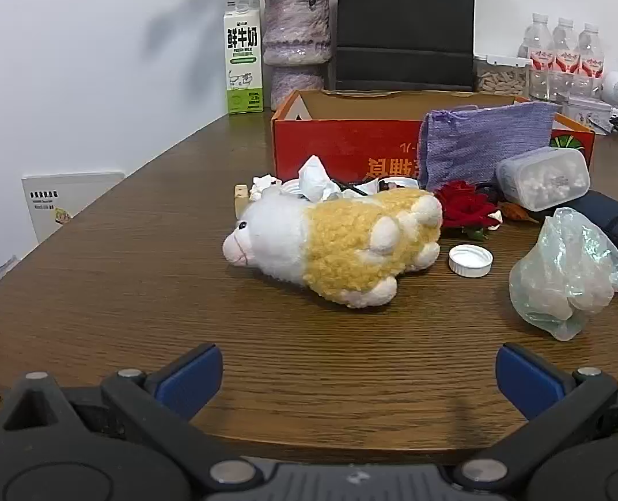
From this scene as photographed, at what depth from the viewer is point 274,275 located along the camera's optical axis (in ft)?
0.85

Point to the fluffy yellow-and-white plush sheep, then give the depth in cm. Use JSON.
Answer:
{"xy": [341, 237], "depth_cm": 22.3}

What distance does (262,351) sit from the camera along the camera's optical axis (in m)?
0.22

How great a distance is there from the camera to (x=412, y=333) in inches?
8.94

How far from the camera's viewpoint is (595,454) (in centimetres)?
5.3

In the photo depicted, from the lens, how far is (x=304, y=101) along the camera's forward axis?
576 mm

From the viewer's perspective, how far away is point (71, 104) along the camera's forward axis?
995 mm

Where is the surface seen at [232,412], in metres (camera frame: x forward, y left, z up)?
(0.186, 0.036, -0.074)

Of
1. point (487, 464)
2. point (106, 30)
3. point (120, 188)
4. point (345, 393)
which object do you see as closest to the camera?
point (487, 464)

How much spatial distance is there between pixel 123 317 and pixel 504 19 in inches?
34.48

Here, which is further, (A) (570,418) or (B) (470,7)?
(B) (470,7)

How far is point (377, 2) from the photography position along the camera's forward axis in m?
0.68

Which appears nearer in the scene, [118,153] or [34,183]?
[118,153]

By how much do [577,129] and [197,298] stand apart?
16.34 inches

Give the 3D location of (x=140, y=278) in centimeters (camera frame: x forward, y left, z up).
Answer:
(29.2, 12.1, -2.0)

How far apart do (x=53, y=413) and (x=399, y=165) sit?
1.198 feet

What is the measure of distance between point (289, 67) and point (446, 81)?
296 mm

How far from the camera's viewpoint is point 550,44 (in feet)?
2.32
